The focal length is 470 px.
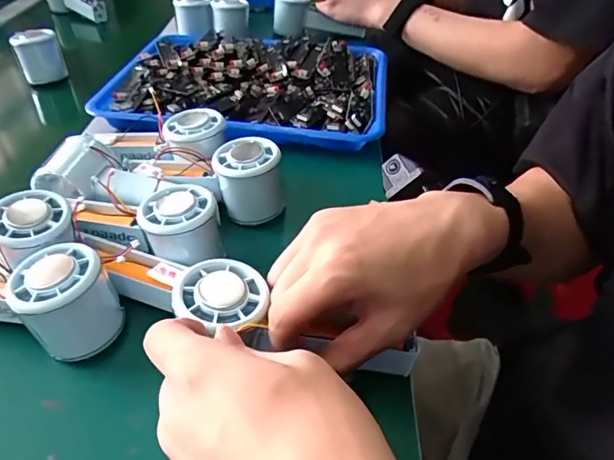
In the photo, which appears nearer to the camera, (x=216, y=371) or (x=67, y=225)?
(x=216, y=371)

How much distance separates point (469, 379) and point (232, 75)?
1.447 ft

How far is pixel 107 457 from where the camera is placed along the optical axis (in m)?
0.257

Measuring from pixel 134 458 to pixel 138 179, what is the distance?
0.232 meters

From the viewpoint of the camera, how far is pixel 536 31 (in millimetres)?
598

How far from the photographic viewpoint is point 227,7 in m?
0.683

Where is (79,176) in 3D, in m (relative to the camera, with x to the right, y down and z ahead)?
(-0.190, -0.045, 0.377)

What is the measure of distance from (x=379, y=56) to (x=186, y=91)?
274 mm

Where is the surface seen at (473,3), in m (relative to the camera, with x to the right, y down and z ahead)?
(0.271, -0.373, 0.790)

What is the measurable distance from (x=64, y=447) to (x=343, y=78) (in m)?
0.506

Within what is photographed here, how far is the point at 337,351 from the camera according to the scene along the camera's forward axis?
26.8cm

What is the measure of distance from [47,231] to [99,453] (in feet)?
0.497

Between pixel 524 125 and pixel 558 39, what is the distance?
0.124 meters

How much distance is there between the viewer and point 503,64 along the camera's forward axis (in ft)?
2.025

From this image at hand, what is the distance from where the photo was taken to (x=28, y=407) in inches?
10.76

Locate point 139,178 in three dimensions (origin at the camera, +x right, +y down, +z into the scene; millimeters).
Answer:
(-148, -46, 403)

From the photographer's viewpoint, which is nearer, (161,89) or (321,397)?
(321,397)

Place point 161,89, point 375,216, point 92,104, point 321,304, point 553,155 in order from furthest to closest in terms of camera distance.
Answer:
1. point 161,89
2. point 92,104
3. point 553,155
4. point 375,216
5. point 321,304

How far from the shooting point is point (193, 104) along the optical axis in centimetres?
56.2

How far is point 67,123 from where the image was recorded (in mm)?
676

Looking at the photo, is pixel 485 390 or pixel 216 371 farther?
pixel 485 390

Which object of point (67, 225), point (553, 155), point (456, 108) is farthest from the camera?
point (456, 108)

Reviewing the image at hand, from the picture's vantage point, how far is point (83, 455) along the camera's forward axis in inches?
10.07
